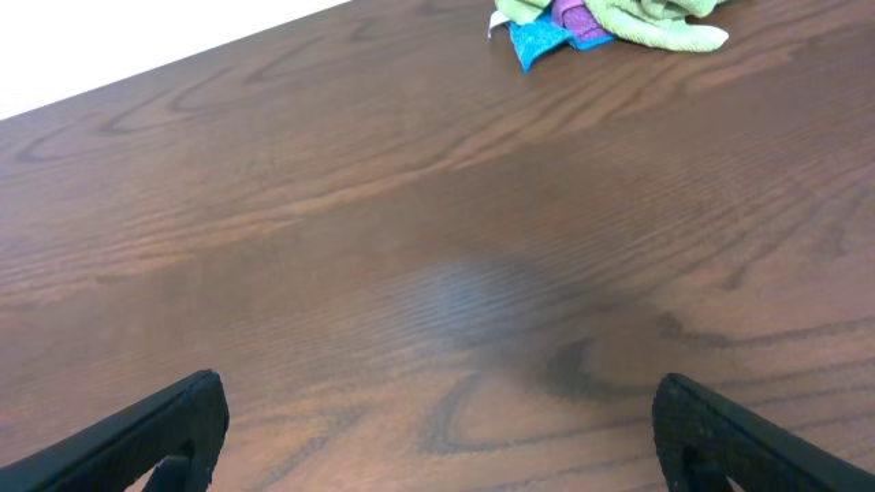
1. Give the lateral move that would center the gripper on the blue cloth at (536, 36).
Right 101 millimetres
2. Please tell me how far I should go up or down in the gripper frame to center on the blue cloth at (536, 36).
Up 77 millimetres
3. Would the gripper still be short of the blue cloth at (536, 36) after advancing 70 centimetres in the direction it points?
No
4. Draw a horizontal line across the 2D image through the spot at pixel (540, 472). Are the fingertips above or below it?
Above
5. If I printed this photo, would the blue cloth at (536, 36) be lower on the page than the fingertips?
No
